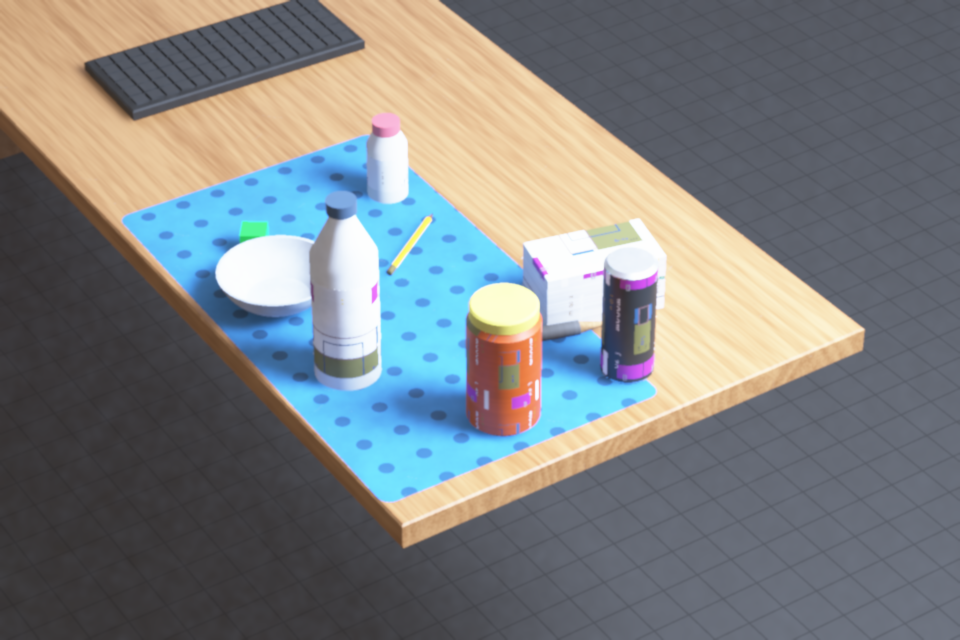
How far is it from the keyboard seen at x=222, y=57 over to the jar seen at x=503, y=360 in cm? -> 76 cm
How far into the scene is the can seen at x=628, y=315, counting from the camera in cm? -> 258 cm
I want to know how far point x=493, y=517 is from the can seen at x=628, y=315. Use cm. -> 92 cm
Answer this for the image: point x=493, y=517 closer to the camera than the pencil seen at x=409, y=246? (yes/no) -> No
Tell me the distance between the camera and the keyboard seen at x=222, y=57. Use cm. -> 310 cm
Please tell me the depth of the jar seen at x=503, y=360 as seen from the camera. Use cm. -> 251 cm
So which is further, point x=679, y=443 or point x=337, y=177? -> Point x=679, y=443
